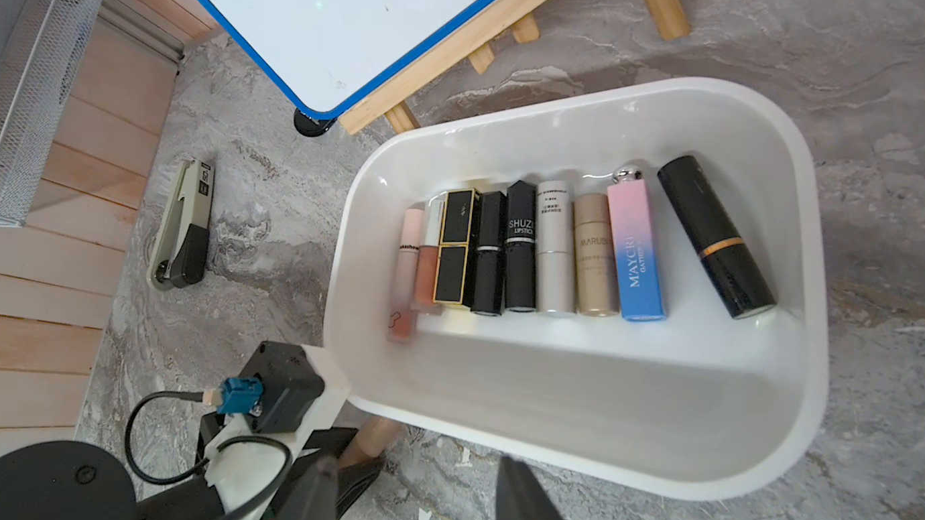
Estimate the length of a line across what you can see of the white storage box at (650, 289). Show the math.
Physical size: about 24.6 cm
Edge pixels: (330, 289), (824, 289)
Size in pixels = 824 - 330 = 494 px
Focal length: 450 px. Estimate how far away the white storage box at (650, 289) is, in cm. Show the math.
Distance = focal length * physical size / size in pixels = 450 * 24.6 / 494 = 22.4 cm
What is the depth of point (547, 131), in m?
0.251
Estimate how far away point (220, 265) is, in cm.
51.2
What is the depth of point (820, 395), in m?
0.151
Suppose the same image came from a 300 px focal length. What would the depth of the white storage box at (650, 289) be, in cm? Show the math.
Distance = focal length * physical size / size in pixels = 300 * 24.6 / 494 = 14.9 cm
